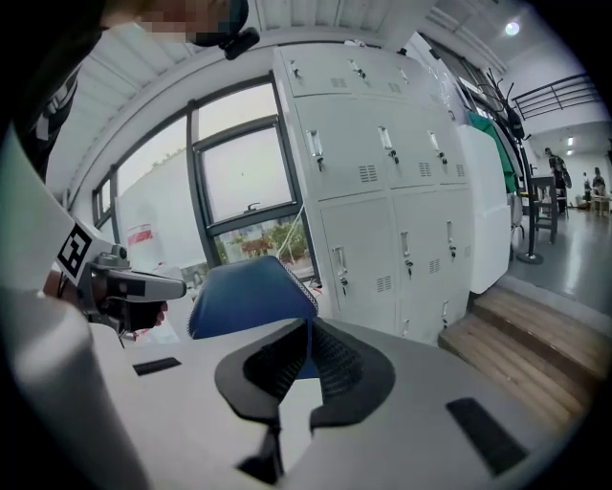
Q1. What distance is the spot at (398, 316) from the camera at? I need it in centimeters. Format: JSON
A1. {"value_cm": 60.0}

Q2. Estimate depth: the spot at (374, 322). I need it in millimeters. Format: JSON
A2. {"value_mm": 598}

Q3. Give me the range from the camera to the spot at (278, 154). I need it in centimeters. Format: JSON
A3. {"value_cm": 114.2}

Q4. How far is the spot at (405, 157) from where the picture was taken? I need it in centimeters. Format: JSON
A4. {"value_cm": 48.5}

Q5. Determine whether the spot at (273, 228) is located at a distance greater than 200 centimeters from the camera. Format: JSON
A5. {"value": false}

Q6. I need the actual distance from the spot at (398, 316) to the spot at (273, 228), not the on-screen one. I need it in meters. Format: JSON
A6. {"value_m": 1.130}

